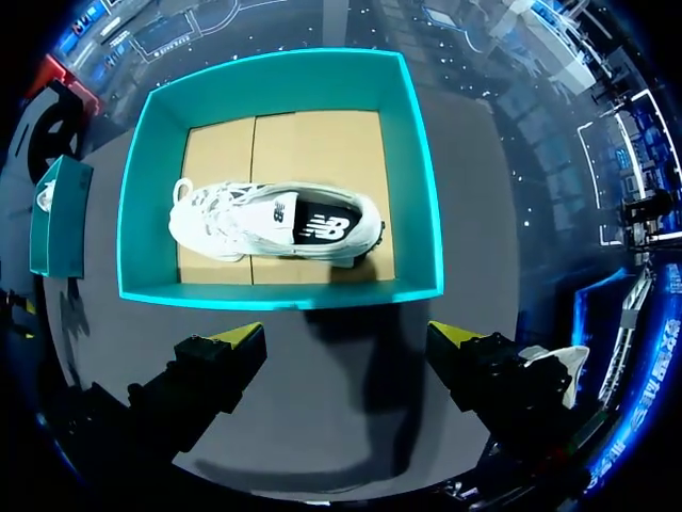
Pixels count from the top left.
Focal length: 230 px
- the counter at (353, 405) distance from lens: 315 mm
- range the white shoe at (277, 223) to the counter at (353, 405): 320 mm
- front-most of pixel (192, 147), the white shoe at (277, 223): The white shoe at (277, 223)
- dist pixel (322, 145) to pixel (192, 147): 243 mm
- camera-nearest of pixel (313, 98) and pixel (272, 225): Pixel (272, 225)
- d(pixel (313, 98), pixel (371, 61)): 114 mm
